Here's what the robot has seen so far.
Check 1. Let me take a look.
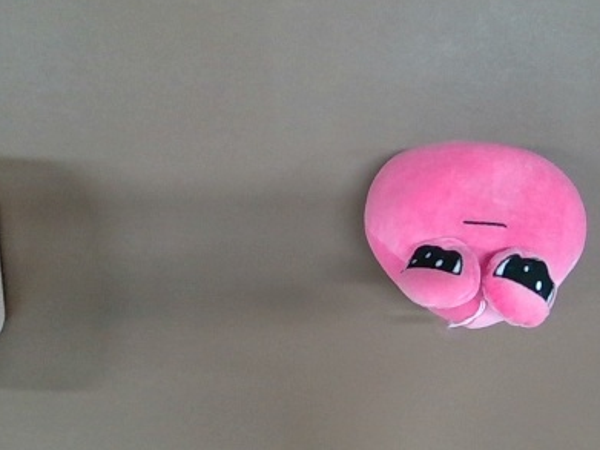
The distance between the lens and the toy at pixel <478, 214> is 457 mm.
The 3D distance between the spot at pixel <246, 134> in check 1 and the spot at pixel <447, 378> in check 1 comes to 333 mm.
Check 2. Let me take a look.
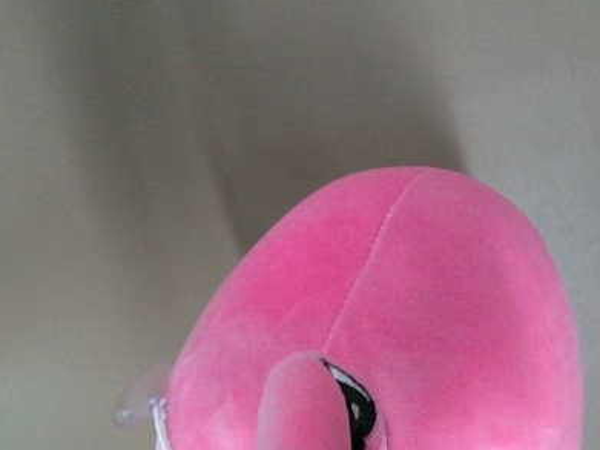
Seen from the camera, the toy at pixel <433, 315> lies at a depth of 187 mm.
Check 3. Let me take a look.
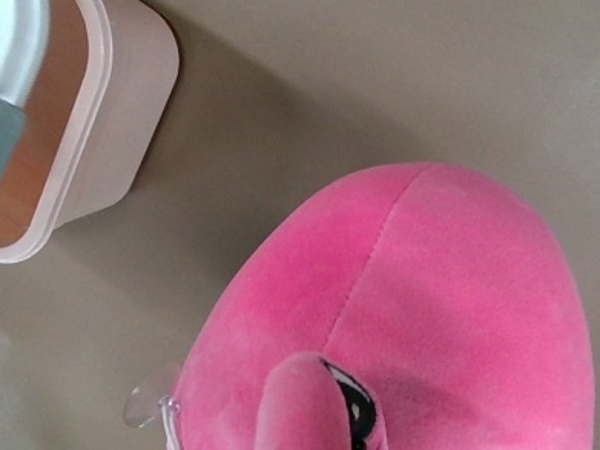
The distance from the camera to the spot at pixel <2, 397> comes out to 731 mm.
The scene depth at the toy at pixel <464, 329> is 180 mm.
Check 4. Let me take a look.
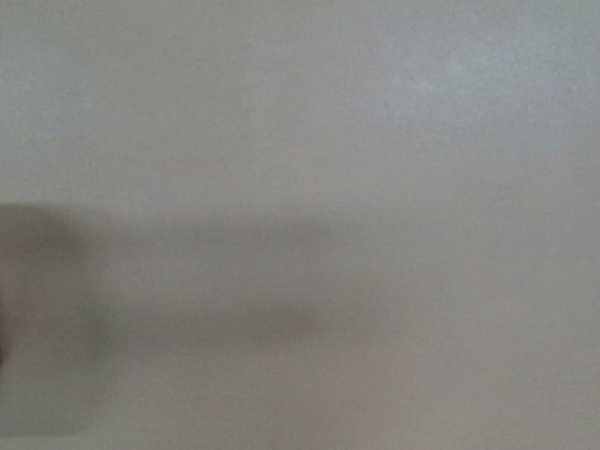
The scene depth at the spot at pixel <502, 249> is 587 mm.
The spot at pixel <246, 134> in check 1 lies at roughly 604 mm from the camera.
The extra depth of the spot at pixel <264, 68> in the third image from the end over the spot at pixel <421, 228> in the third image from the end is 250 mm.
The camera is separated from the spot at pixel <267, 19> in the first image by 578 mm.
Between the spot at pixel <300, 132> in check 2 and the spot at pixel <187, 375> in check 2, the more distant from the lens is the spot at pixel <300, 132> in check 2.
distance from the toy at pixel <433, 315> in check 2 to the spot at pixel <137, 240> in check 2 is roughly 354 mm
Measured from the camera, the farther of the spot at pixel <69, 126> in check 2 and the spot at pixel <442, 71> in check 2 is the spot at pixel <69, 126> in check 2.
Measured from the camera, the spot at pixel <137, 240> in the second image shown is 495 mm away.
